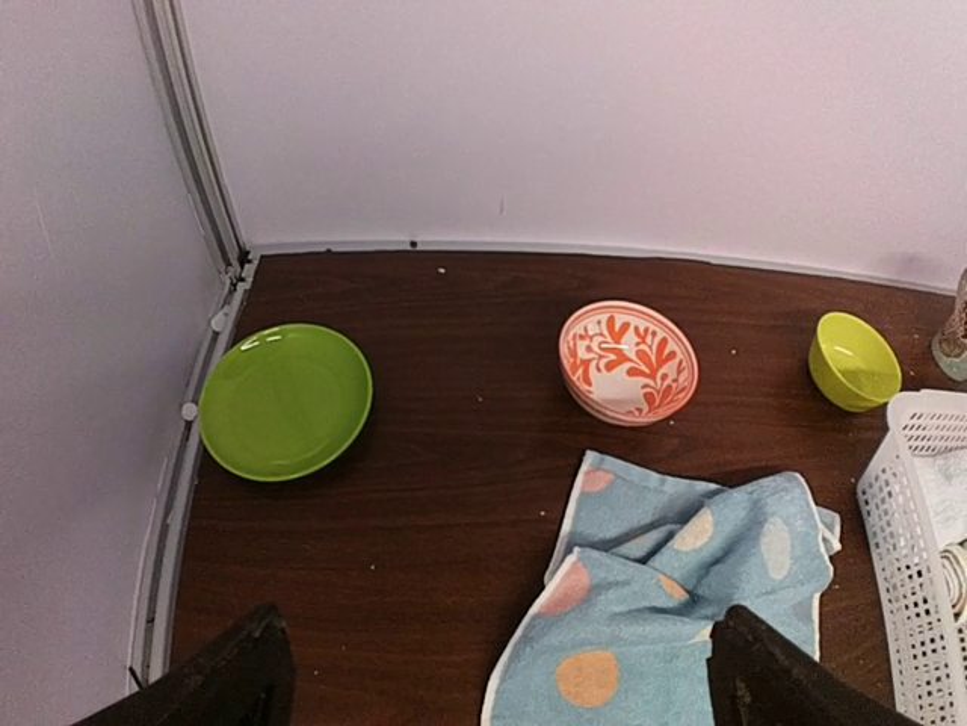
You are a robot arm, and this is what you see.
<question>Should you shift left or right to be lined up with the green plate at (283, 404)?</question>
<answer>Left.</answer>
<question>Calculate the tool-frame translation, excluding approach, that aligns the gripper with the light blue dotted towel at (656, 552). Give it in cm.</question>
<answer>You'd move 11.0 cm to the right and 16.3 cm down.</answer>
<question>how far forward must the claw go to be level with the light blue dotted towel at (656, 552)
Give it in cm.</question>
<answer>I'd say 19.2 cm.</answer>
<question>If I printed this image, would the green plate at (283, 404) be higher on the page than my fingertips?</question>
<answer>Yes.</answer>
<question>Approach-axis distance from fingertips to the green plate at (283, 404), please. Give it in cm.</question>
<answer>29.0 cm forward.</answer>
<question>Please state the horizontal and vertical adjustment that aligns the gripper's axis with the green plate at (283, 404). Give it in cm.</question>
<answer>The alignment correction needed for the green plate at (283, 404) in the gripper frame is 18.2 cm to the left and 9.7 cm down.</answer>
